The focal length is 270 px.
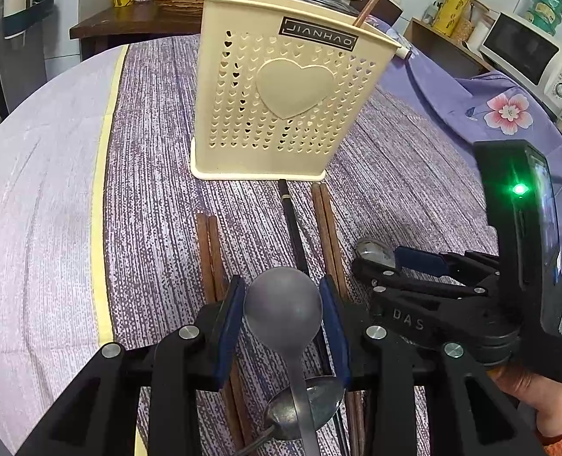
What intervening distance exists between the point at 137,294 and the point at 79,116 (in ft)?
0.773

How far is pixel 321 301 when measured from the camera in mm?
119

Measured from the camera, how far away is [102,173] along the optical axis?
200mm

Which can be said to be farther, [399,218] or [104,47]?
[104,47]

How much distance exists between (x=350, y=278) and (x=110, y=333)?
183 mm

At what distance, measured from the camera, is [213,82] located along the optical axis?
0.151m

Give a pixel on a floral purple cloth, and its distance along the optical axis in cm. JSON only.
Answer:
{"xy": [497, 106], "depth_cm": 53.1}

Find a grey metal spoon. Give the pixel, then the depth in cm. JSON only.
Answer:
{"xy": [283, 305], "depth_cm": 11.7}

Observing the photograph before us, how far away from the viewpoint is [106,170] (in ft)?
0.665

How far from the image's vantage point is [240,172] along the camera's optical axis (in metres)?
0.235

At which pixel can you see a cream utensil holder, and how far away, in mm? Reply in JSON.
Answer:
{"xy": [281, 98], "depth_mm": 174}

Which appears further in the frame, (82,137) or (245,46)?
(82,137)

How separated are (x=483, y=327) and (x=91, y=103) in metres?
0.413

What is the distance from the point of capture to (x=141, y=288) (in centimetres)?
16.1

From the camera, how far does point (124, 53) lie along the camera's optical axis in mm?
321

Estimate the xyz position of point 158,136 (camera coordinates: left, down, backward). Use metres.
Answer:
(0.126, -0.093, -0.242)

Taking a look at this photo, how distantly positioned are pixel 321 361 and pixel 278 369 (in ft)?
0.099

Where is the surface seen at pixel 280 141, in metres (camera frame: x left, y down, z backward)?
(0.000, -0.073, -0.215)

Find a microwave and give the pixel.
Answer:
(536, 50)

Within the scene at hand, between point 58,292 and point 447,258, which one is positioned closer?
point 58,292

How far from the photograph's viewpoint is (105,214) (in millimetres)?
181
